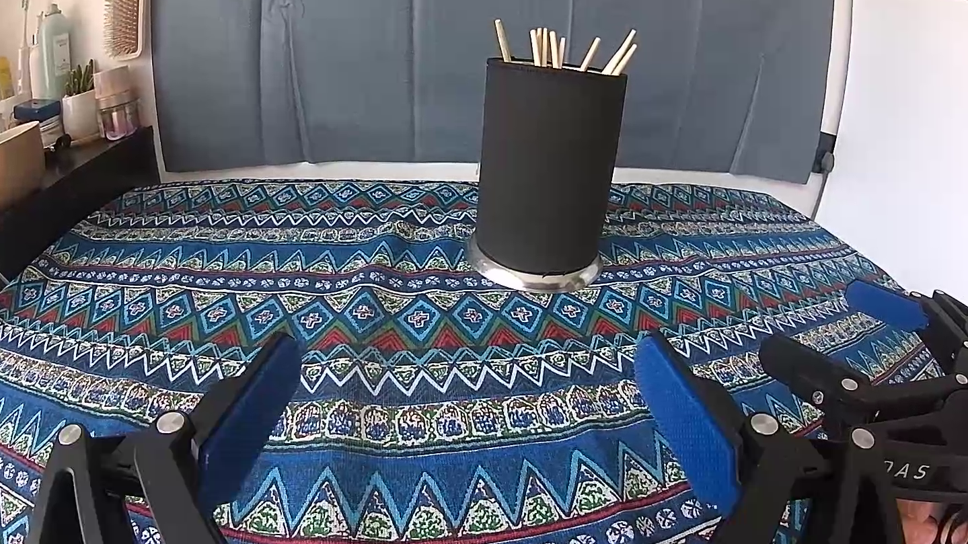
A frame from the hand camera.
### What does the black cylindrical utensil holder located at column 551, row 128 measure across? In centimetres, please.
~9.9 centimetres.

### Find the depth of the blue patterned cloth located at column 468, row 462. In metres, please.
~0.174 metres.

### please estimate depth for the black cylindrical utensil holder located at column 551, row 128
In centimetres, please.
~26.7 centimetres.

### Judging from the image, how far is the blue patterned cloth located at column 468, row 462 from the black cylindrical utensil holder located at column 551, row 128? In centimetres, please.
~20.8 centimetres.

